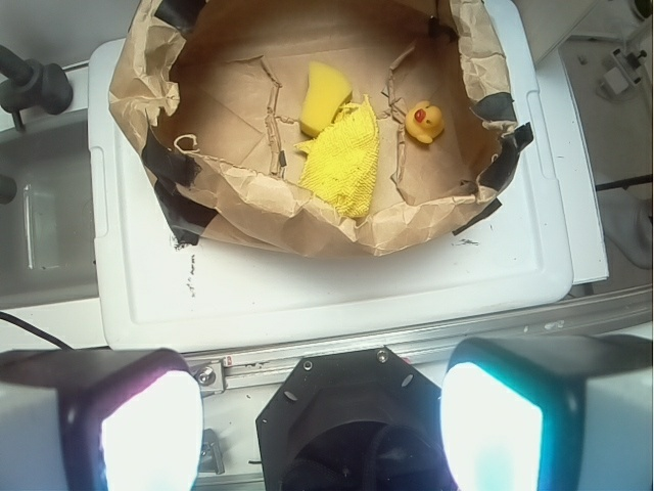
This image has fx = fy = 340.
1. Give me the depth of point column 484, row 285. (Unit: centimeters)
28.1 centimetres
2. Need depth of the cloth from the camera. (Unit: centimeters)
24.8 centimetres
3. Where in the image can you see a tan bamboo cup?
not in view
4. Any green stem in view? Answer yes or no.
no
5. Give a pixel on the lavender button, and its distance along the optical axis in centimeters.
lavender button not visible
